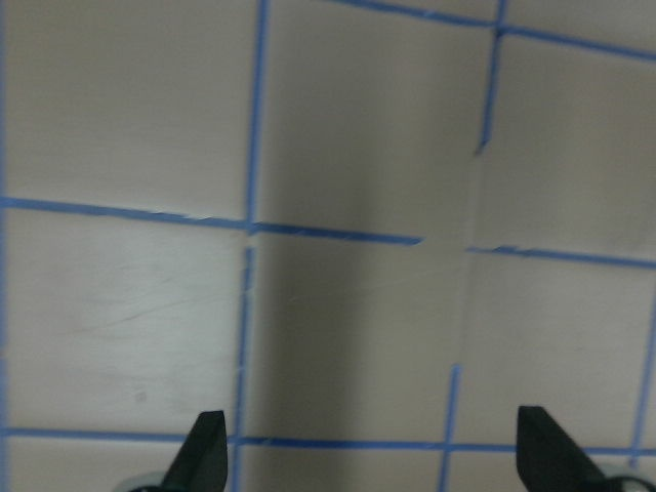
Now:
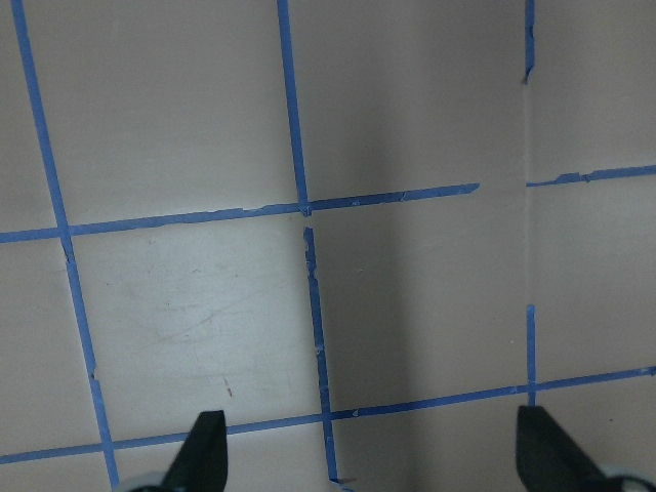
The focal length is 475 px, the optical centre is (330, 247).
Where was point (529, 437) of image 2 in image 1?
on the gripper
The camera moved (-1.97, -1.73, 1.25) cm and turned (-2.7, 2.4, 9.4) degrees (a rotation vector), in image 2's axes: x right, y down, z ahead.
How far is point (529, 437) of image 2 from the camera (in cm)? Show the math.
Same point in image 1: it moves with the camera, so can't triangulate
Estimated depth ≈ 13.5 cm
